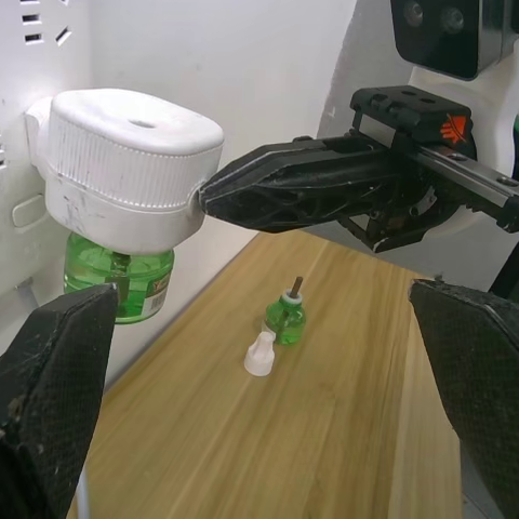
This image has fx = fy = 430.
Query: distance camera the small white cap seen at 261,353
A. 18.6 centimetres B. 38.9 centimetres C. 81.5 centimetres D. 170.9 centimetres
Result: B
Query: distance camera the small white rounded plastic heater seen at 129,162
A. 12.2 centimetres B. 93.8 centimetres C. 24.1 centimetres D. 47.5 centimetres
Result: A
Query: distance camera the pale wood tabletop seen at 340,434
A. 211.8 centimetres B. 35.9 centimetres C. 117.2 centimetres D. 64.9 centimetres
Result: B
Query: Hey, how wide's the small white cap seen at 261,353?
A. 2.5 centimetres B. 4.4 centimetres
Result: A
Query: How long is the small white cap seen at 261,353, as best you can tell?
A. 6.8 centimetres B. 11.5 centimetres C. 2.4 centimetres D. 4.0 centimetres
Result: D
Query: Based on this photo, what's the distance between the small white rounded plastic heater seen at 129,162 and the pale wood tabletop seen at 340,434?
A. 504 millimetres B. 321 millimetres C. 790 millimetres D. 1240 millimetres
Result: B
